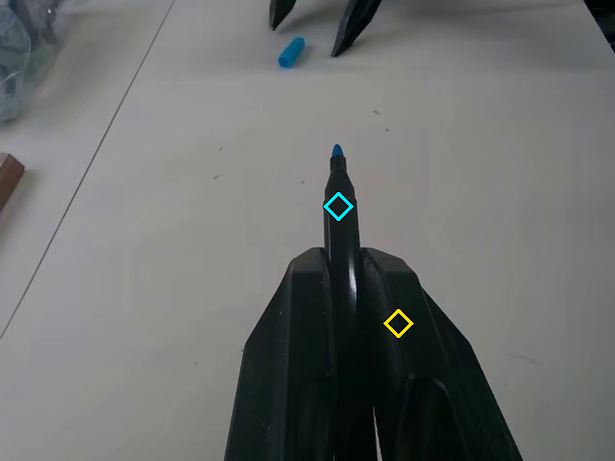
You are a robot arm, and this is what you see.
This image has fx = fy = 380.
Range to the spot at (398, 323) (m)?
Looks like 0.064 metres.
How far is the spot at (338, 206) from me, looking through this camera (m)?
About 0.098 metres from the camera.
